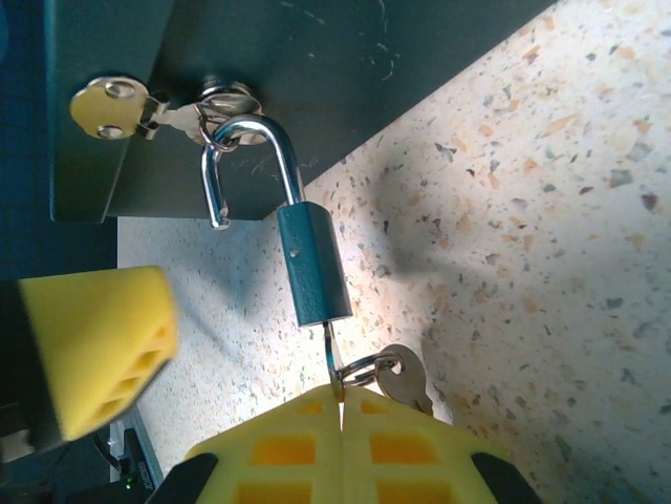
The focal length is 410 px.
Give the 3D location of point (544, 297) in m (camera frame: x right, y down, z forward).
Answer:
(0.038, 0.008, 0.075)

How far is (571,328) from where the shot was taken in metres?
0.071

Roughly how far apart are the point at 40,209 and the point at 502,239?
0.674 meters

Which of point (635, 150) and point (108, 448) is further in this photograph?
point (108, 448)

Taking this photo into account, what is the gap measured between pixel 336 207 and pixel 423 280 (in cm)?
4.2

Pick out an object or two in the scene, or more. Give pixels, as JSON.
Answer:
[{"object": "ring", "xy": [362, 370]}]

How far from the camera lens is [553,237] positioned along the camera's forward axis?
0.074 m

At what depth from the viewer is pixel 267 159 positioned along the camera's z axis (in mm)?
114

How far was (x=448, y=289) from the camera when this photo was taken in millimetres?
93

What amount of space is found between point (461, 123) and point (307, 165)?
5.1cm

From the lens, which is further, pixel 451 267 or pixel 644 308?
pixel 451 267

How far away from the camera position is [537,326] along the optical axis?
76mm

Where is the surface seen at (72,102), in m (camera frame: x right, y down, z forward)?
(-0.046, -0.027, 0.071)

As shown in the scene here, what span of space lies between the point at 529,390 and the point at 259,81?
0.079m

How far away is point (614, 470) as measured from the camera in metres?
0.066

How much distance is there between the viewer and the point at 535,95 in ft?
0.249

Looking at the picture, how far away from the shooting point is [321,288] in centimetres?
8.2
